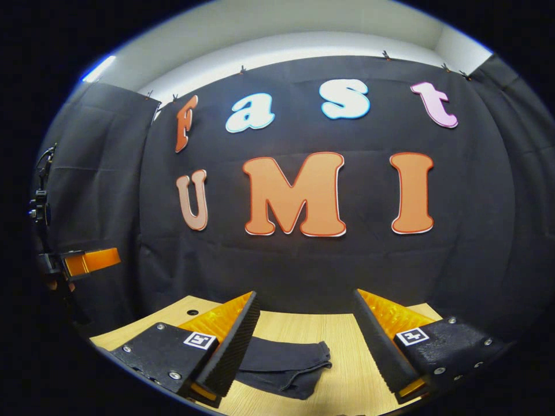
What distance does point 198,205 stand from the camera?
0.89m

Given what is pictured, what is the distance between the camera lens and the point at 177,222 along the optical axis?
1.02m

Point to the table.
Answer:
(346, 358)

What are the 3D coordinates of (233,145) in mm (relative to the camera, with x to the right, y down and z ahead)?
(-200, -311, 768)

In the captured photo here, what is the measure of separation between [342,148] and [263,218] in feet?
1.36

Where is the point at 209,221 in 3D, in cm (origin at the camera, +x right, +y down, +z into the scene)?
(-32.9, 7.2, 85.0)

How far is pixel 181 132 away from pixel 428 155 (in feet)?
4.24

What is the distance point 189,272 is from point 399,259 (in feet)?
3.56

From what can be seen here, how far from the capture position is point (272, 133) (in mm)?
693

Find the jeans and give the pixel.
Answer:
[282,361]

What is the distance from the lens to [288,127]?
671 millimetres

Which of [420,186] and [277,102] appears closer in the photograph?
[420,186]

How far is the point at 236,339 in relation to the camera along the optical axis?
0.09 metres

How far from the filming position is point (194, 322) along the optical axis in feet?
0.31

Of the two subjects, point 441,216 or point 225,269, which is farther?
point 225,269

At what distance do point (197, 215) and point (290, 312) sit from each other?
0.69 meters

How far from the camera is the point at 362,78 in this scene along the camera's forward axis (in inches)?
21.73

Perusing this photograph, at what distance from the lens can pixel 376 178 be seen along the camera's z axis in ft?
1.83

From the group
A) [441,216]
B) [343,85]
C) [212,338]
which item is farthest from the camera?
[343,85]
